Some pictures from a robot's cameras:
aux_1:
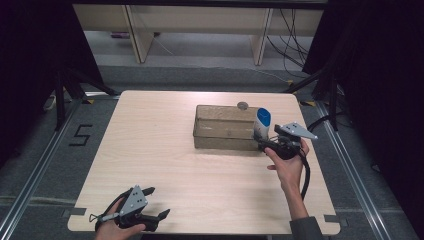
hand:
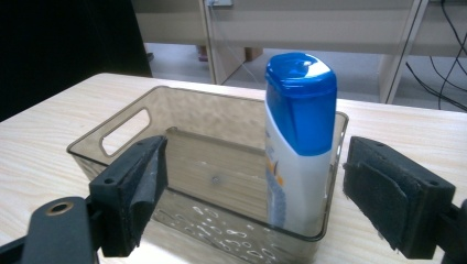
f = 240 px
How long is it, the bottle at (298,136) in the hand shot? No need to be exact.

11 centimeters

